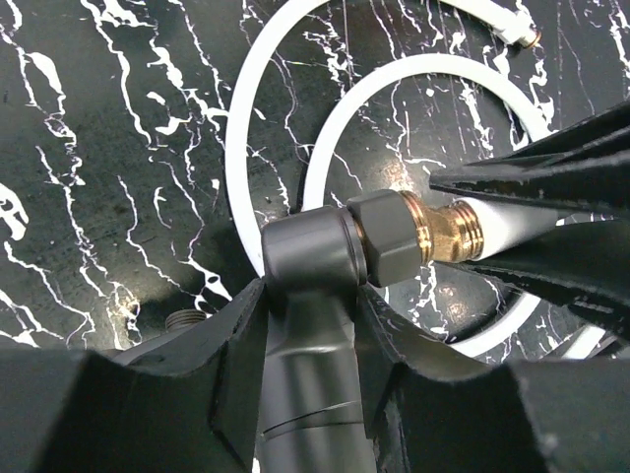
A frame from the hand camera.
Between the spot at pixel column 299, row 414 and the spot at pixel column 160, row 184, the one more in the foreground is the spot at pixel column 299, row 414.
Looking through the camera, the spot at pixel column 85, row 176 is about 9.5in away.
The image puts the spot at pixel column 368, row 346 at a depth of 4.2in.
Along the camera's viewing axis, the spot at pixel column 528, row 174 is 4.4in out.
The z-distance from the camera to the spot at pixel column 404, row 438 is 2.7in.
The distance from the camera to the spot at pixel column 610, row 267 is 4.4in.
